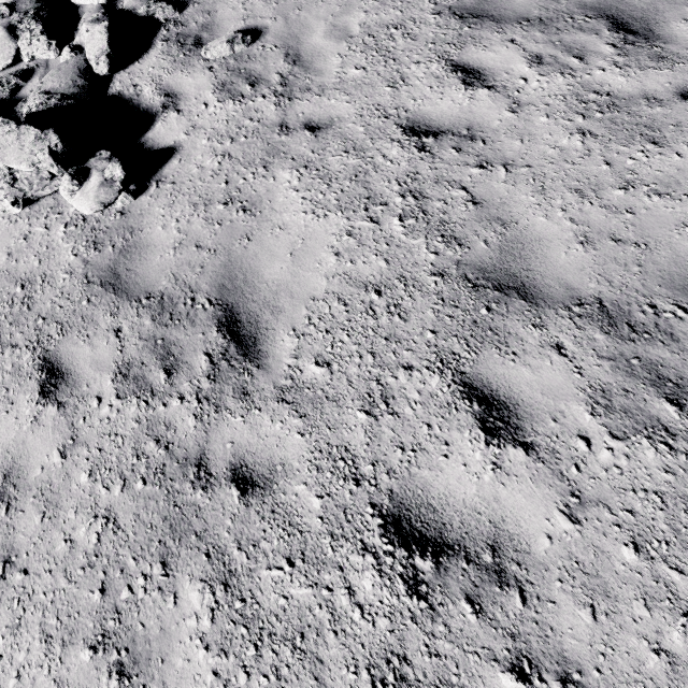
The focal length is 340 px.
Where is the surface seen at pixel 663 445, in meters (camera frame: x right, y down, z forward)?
(2.19, 0.70, 2.35)

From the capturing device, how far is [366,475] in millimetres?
2607

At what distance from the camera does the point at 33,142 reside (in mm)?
4445

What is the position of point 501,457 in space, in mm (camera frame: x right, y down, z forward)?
(1134, 816, 2477)

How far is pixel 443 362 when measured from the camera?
283cm

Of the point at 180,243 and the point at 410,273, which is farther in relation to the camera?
the point at 180,243

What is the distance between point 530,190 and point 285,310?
271cm

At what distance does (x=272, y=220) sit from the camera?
12.6ft

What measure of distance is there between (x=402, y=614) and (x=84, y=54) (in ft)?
27.2

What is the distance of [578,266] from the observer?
3008mm

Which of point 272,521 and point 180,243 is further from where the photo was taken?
point 180,243

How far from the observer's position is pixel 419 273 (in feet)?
10.6

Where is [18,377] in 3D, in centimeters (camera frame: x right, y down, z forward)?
(-332, 35, 351)

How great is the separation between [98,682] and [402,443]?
271 centimetres

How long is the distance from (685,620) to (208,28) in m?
8.43

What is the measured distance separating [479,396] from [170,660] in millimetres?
2905

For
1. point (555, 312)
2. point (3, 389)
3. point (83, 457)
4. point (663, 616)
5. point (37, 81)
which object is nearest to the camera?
point (663, 616)

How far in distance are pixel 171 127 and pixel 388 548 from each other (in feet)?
18.8

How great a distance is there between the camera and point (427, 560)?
7.61 feet

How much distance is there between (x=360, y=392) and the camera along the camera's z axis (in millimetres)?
2869

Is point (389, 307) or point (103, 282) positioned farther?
point (103, 282)

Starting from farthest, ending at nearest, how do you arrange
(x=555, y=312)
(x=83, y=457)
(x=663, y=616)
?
(x=83, y=457) > (x=555, y=312) > (x=663, y=616)

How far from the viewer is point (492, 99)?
4.05 metres
